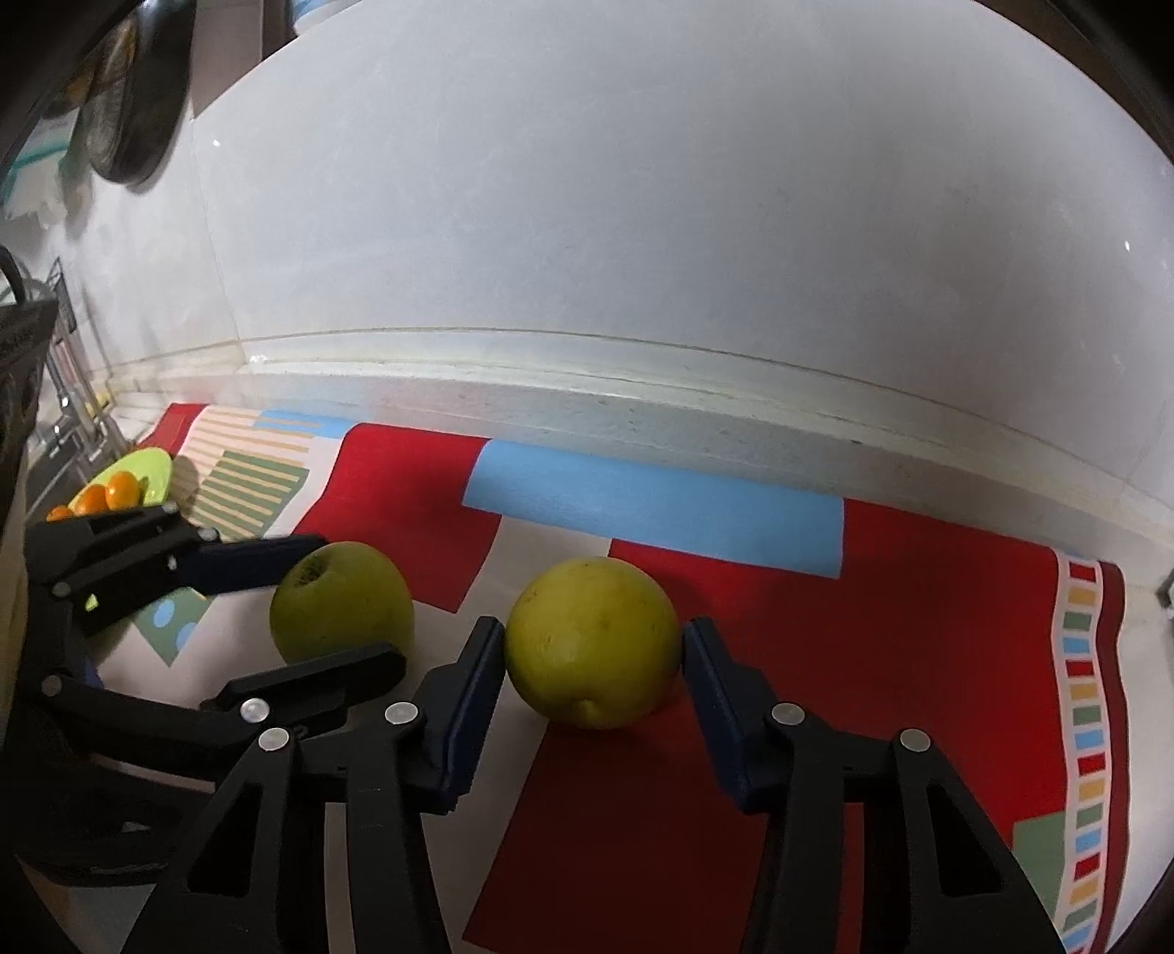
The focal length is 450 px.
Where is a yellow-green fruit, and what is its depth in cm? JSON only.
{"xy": [593, 637], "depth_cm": 10.1}
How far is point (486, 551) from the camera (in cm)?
17.6
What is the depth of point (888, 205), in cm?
10.6
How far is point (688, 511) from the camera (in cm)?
17.5
